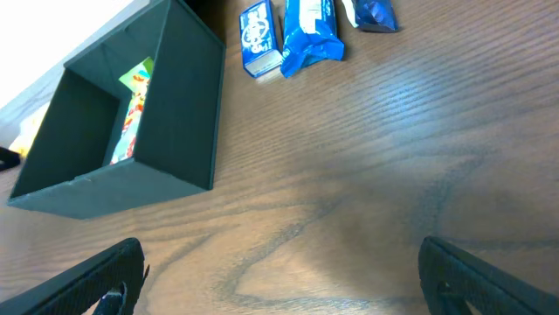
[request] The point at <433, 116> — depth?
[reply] roughly 18.1 cm
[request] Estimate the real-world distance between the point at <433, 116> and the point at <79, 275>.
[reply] roughly 19.5 cm
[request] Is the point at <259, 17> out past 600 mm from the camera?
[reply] no
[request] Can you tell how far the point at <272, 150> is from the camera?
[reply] roughly 23.8 cm
